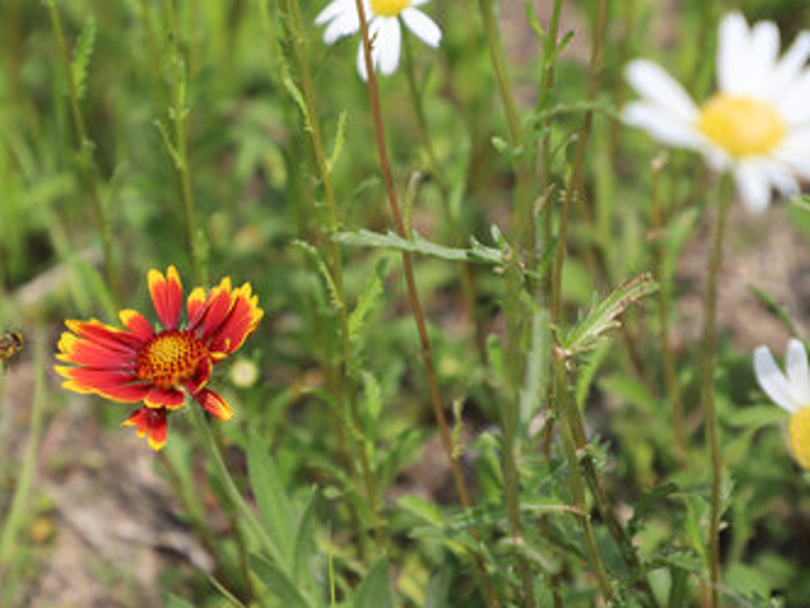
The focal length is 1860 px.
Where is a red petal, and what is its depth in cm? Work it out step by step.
Pixel: (103, 384)
Edges: (54, 369), (147, 391)
Apparent size = sqrt((147 - 54)^2 + (391 - 369)^2) = 96 px
Real size ≈ 2.3 cm
Distance from the camera = focal length * real size / apparent size = 1860 * 2.3 / 96 = 44.6 cm
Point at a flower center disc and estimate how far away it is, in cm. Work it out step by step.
Pixel: (740, 125)
Edges: (698, 115), (781, 135)
Apparent size = sqrt((781 - 698)^2 + (135 - 115)^2) = 85 px
Real size ≈ 1.6 cm
Distance from the camera = focal length * real size / apparent size = 1860 * 1.6 / 85 = 35.0 cm
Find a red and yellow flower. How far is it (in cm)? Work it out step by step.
Pixel: (162, 352)
Edges: (71, 389), (262, 311)
Apparent size = sqrt((262 - 71)^2 + (389 - 311)^2) = 206 px
Real size ≈ 5.1 cm
Distance from the camera = focal length * real size / apparent size = 1860 * 5.1 / 206 = 46.0 cm
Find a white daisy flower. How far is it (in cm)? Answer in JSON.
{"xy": [767, 113], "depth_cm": 34.3}
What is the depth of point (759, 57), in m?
0.349
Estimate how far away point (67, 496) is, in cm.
63.0
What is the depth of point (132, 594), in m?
0.598
